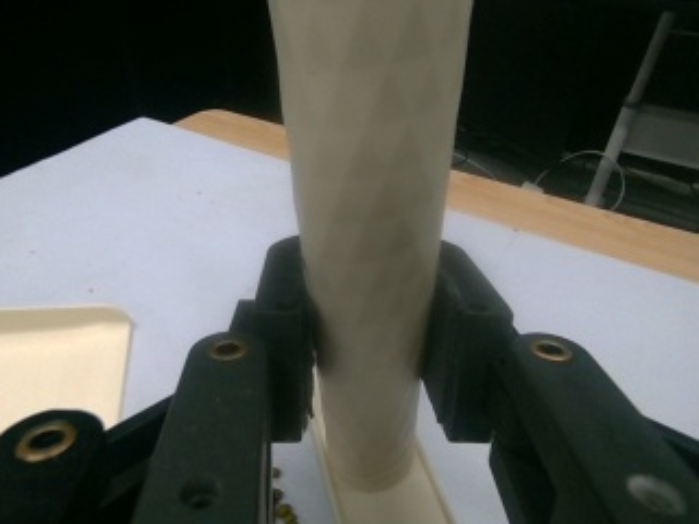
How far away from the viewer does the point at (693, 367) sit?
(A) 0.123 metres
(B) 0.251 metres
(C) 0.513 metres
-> (B)
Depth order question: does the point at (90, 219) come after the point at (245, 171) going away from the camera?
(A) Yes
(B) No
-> (B)
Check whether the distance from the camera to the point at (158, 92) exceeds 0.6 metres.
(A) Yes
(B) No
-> (A)
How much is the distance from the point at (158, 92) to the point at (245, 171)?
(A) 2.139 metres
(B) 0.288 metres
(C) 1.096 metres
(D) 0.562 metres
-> (C)
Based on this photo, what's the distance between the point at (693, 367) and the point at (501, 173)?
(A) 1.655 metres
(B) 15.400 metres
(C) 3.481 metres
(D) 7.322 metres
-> (A)
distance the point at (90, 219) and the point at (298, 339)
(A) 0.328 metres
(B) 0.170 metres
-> (A)
